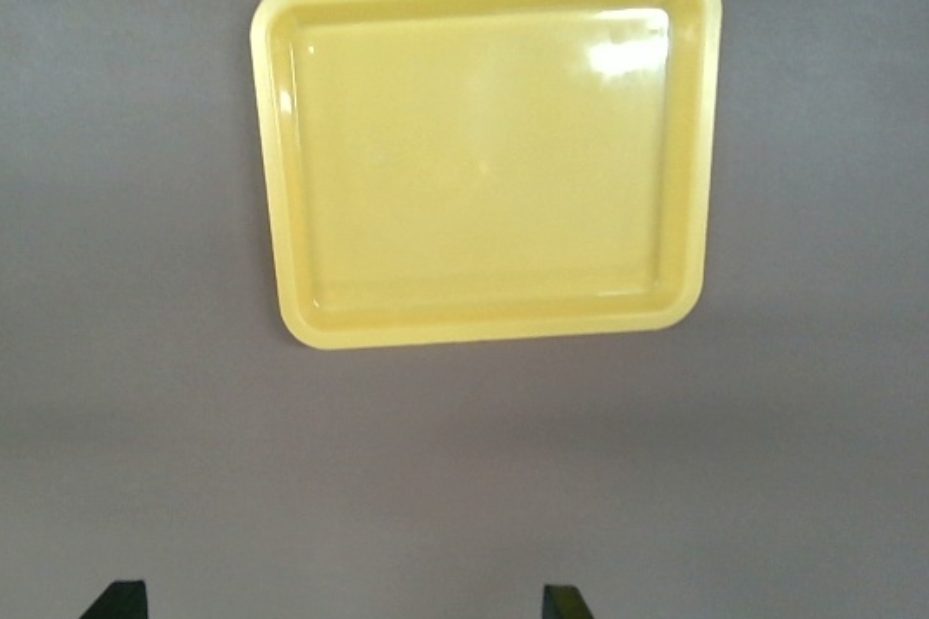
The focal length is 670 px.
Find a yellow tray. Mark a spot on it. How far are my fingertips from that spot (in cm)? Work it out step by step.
Where the fingertips would meet: pixel (351, 600), depth ~ 16.4 cm
Yellow tray: pixel (487, 149), depth ~ 51.9 cm
Forward = object depth - fingertip depth = 51.9 - 16.4 = 35.5 cm
Right of the fingertips ~ 8.2 cm
Down from the fingertips ~ -22.0 cm
Total distance = sqrt(forward**2 + right**2 + down**2) = sqrt(35.5**2 + 8.2**2 + (-22.0)**2) = 42.6 cm
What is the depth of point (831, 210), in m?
0.534
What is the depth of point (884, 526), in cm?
61.7
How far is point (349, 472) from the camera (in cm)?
59.4
